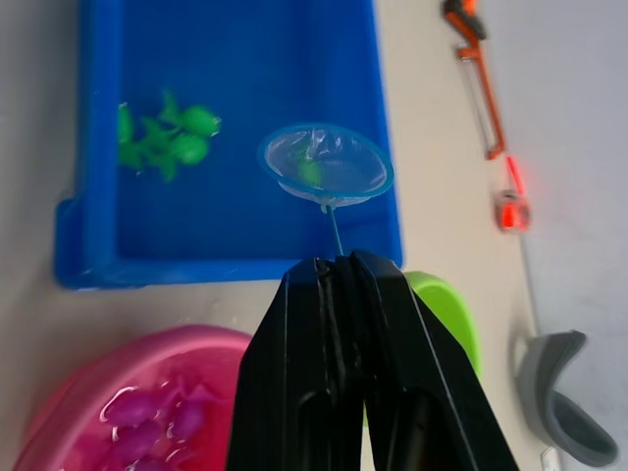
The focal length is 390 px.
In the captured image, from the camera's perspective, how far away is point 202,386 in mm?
199

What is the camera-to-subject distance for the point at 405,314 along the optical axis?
65mm

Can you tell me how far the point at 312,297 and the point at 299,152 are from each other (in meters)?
0.163

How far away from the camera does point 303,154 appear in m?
0.223

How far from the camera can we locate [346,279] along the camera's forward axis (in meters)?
0.078

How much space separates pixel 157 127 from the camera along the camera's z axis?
21.7cm

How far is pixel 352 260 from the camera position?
85 millimetres

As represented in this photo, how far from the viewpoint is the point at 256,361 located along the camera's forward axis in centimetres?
6.1

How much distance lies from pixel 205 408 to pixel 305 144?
6.09 inches

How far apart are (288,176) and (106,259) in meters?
0.094

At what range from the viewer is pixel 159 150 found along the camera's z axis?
0.714ft

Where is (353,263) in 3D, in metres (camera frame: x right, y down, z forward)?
(0.009, 0.007, 0.083)

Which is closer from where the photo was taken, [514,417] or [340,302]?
[340,302]

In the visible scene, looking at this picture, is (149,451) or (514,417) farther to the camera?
(514,417)

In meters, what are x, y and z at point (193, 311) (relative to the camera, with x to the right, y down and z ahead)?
(-0.073, 0.048, 0.233)

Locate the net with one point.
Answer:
[326,165]

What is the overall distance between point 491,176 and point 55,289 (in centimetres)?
59.7

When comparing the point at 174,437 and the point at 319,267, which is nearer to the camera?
the point at 319,267
